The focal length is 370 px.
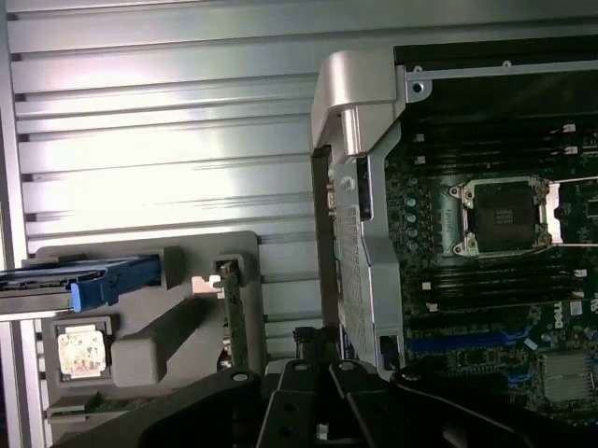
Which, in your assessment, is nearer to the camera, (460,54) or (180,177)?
(460,54)

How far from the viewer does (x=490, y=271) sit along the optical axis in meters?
0.352

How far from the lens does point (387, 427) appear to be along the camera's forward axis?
0.075 metres

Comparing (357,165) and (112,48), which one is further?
(112,48)

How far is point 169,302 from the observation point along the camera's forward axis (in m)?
0.365

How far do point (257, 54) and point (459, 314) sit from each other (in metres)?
0.322

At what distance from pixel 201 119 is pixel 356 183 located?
0.215 metres

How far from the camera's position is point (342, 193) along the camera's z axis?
8.56 inches

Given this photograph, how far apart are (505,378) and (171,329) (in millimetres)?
317

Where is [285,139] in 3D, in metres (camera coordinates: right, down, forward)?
(-0.013, -0.089, 0.366)

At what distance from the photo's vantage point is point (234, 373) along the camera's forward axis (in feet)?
0.341

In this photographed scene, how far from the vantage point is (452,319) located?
0.353 meters

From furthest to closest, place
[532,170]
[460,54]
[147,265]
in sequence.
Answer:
[532,170], [147,265], [460,54]

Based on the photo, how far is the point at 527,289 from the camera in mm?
353

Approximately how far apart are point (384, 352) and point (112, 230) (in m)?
0.295

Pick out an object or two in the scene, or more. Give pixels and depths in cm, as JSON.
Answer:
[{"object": "gpu", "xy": [234, 316], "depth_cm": 30.2}, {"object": "bare processor socket", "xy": [501, 215], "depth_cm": 35.2}, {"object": "small processor chip", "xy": [84, 353], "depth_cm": 34.6}]

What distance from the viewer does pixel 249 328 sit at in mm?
368

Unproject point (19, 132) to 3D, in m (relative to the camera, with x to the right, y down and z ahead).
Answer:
(-0.281, -0.097, 0.366)
